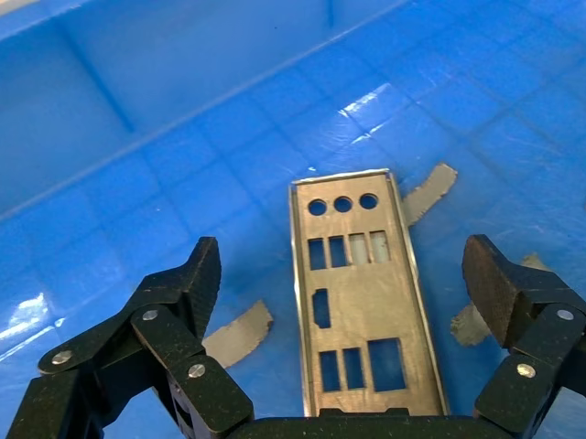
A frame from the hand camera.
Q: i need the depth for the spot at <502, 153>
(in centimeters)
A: About 20.7 cm.
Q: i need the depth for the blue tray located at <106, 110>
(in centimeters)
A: About 21.4 cm.
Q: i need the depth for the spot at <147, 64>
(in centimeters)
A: About 20.8 cm.
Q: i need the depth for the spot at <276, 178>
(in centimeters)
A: About 21.6 cm.
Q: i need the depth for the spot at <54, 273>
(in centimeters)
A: About 20.7 cm.
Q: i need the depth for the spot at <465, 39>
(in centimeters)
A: About 24.7 cm.
